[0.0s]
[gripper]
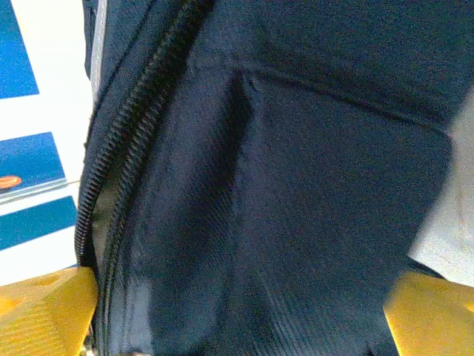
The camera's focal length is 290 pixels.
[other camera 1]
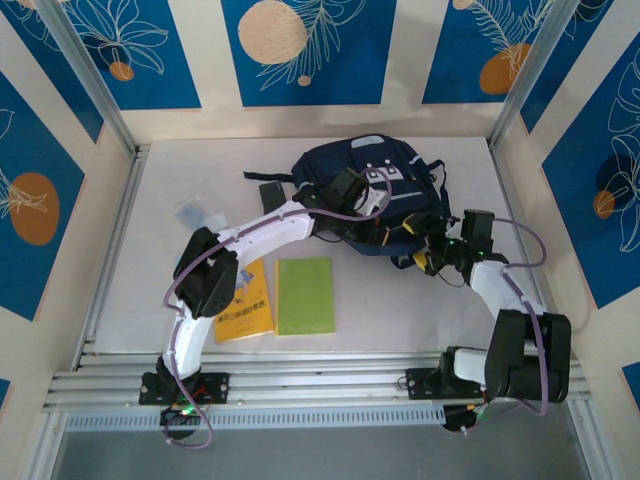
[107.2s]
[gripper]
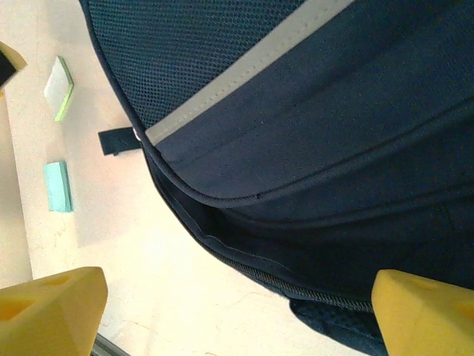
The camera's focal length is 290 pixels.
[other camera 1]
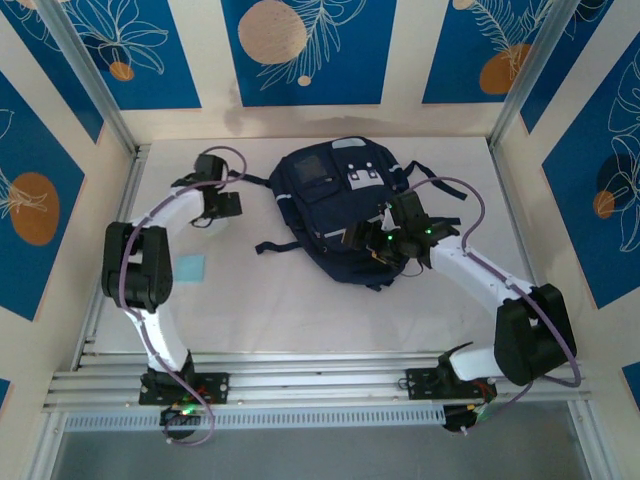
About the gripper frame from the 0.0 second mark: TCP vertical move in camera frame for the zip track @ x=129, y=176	Up
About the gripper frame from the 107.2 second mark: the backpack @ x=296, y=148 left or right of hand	Right
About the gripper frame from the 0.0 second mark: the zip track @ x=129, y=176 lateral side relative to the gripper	Left
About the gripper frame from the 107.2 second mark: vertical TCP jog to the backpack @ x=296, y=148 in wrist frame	Up 3.1 cm
